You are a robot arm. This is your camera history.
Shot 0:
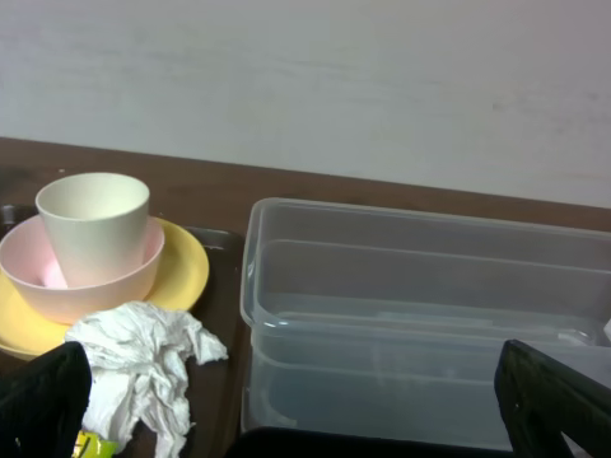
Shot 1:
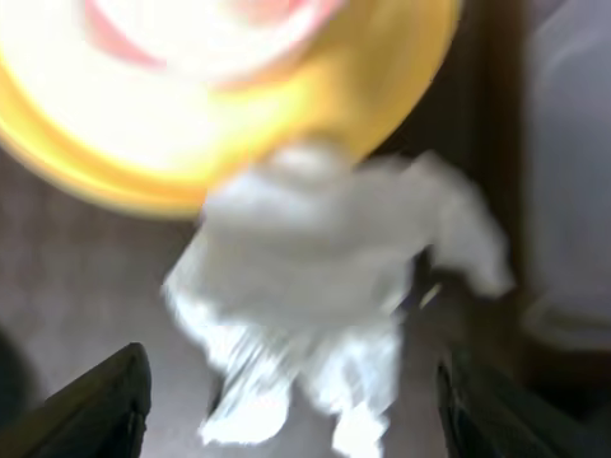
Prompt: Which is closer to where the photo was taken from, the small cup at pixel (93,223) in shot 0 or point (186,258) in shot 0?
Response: Between the small cup at pixel (93,223) in shot 0 and point (186,258) in shot 0, the one more in the foreground is the small cup at pixel (93,223) in shot 0.

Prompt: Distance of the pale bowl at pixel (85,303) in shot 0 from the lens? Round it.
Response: The estimated depth of the pale bowl at pixel (85,303) in shot 0 from the camera is 27 centimetres.

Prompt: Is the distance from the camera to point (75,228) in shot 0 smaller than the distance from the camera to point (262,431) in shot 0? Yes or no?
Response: no

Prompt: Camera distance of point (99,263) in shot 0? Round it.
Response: The depth of point (99,263) in shot 0 is 28 centimetres.

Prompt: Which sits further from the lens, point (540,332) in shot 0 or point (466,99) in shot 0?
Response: When point (466,99) in shot 0 and point (540,332) in shot 0 are compared by camera distance, the farther is point (466,99) in shot 0.

